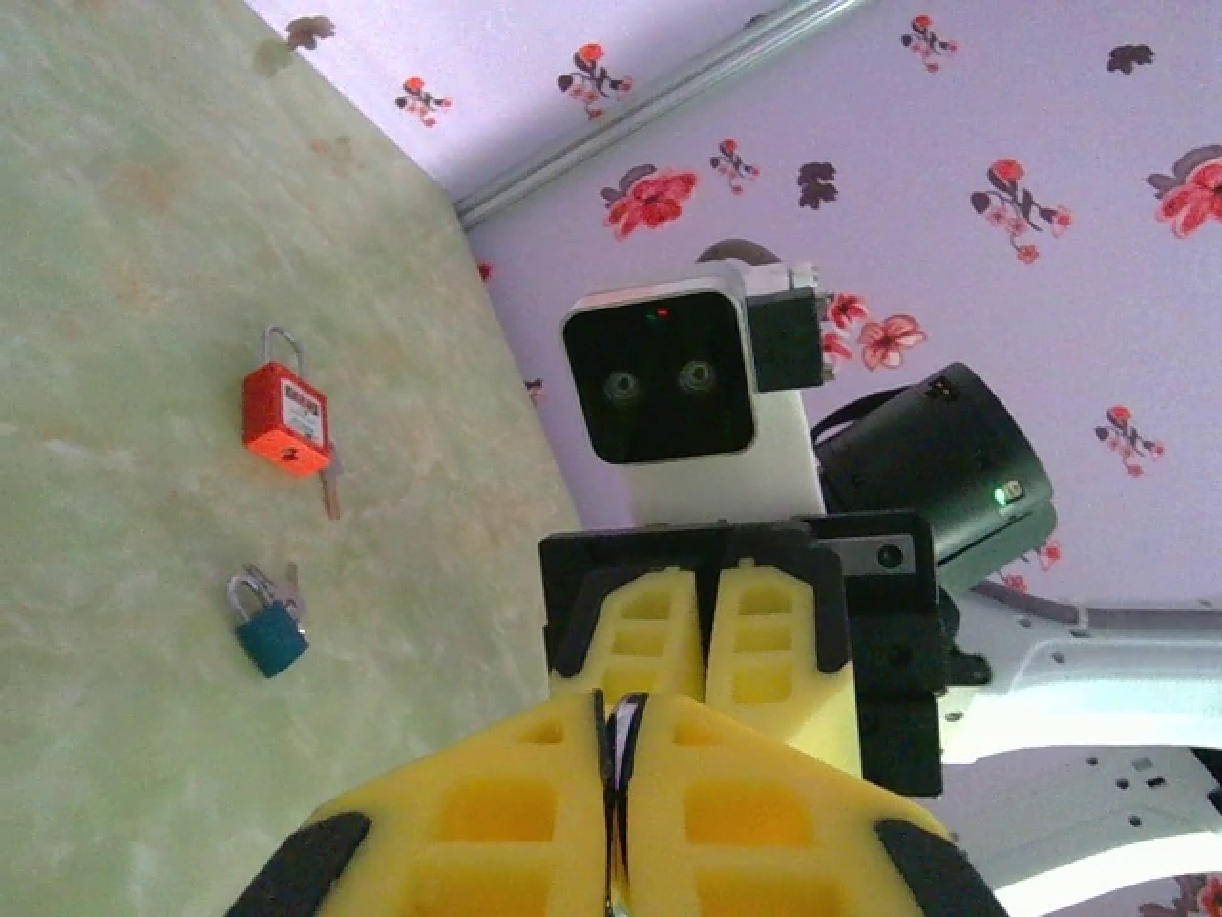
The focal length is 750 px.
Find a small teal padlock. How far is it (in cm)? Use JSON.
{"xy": [270, 631], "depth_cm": 30.4}
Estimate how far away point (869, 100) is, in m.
0.834
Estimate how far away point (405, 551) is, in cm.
44.8
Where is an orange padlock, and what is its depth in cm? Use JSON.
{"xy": [287, 425], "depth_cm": 36.0}
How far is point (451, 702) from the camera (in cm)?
42.0
